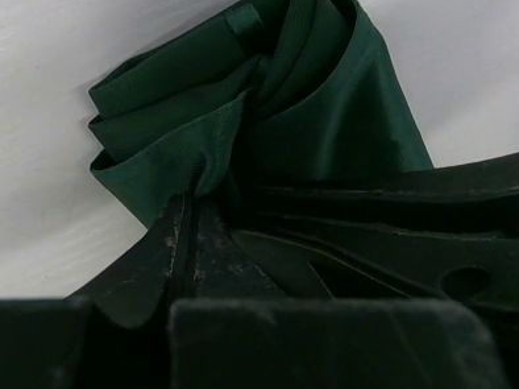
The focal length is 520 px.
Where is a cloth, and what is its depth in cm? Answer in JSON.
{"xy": [279, 91], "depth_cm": 14.4}
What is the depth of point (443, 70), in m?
0.19
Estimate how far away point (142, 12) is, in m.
0.15
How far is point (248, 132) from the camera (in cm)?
14.7
